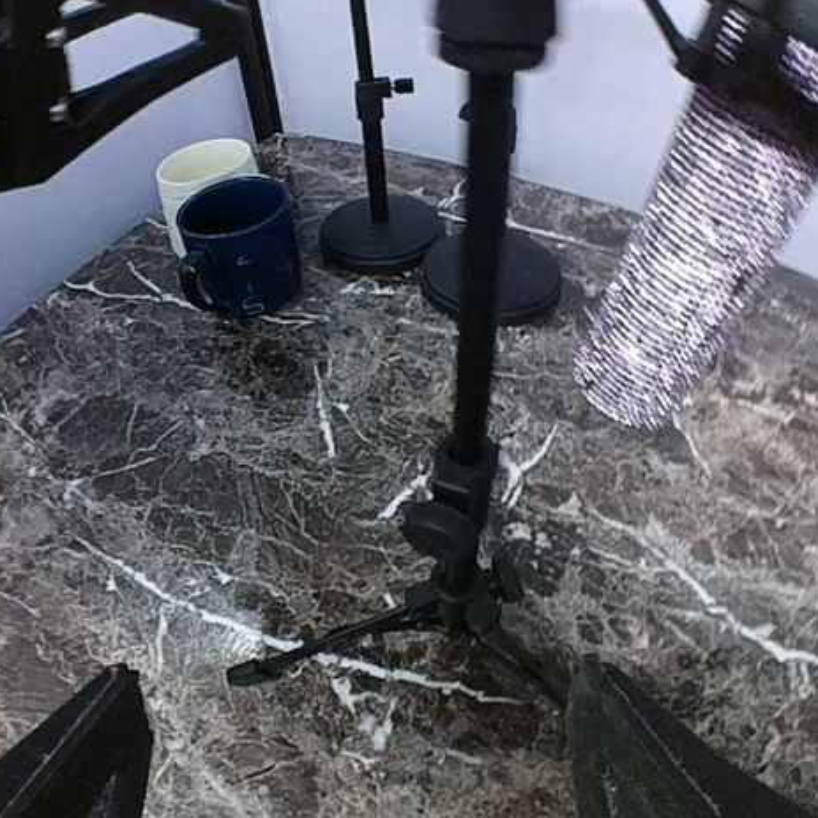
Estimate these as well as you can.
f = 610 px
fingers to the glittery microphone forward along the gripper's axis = 6.1 cm.
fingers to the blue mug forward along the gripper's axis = 37.0 cm.
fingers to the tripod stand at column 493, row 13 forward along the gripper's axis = 3.6 cm.
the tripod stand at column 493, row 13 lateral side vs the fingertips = Right.
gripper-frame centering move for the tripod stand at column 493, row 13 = Right: 2.1 cm; up: 10.7 cm.
